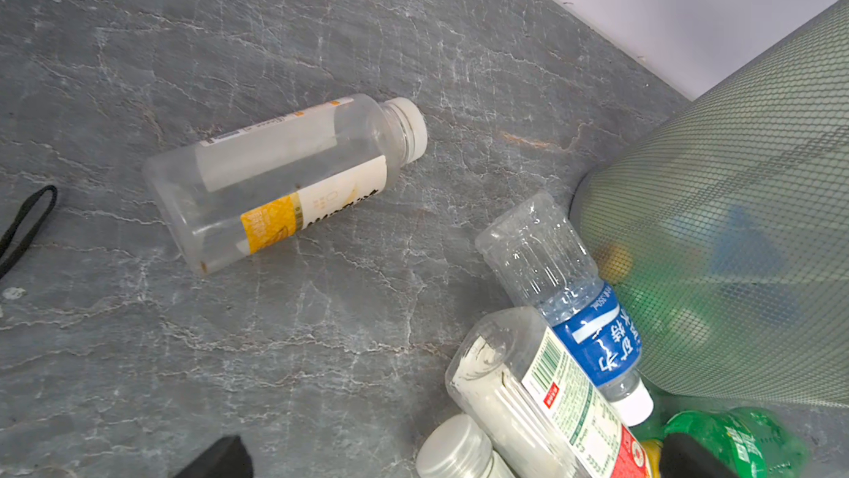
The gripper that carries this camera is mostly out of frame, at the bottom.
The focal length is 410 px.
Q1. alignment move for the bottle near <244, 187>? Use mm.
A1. 94 mm left / 15 mm up

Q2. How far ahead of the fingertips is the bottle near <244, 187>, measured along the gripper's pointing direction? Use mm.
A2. approx. 120 mm

